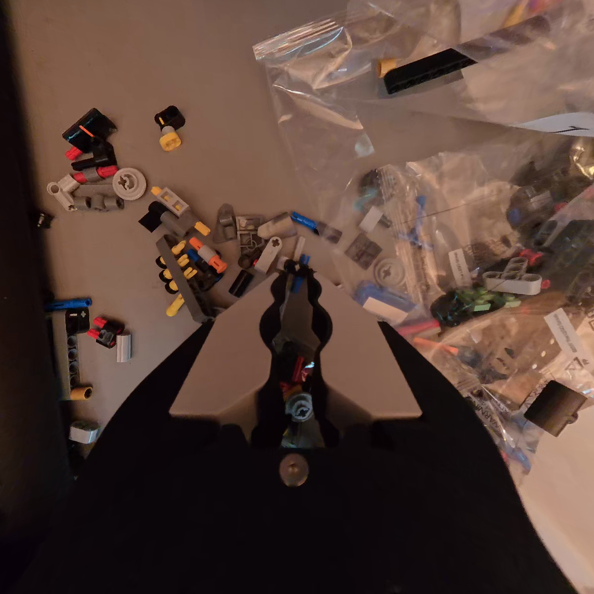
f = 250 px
- pixel (471, 61) or pixel (590, 512) in front: Pixel (590, 512).
- distance from camera to pixel (204, 254): 140 millimeters.
- measured depth of pixel (409, 24): 148 millimeters.
- less depth (pixel (243, 309) vs pixel (561, 32)): Pixel (243, 309).
- pixel (550, 261) distance to camera: 127 millimeters.
- pixel (204, 254) to pixel (471, 61) straight line: 188 millimeters.
